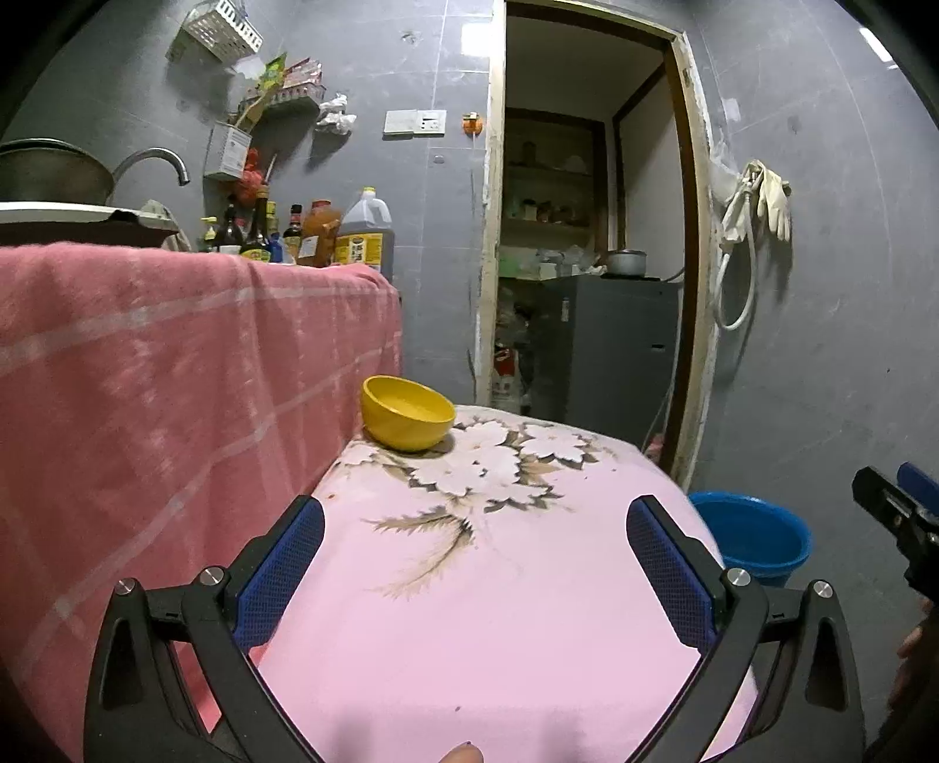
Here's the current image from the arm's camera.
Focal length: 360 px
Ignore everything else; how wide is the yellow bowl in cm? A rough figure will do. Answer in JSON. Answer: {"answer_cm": 12}
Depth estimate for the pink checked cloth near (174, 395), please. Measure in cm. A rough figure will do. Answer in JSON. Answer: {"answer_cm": 15}
